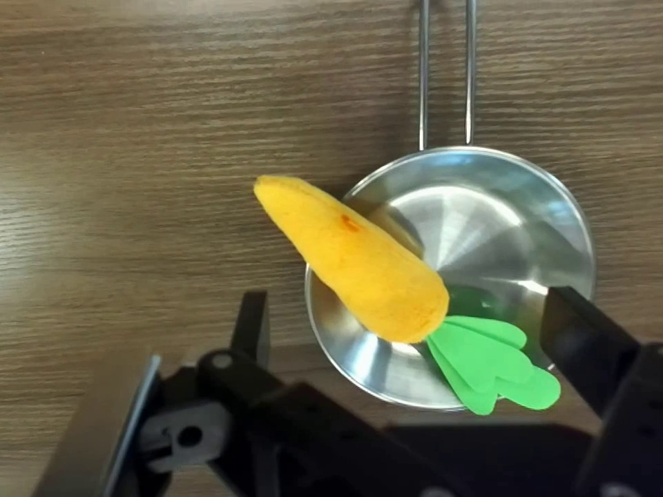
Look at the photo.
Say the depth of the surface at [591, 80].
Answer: ~239 mm
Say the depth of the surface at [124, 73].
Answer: ~242 mm
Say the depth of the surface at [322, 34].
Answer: ~234 mm
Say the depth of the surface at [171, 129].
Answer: ~251 mm
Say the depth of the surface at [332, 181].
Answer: ~259 mm
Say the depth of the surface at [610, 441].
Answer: ~82 mm
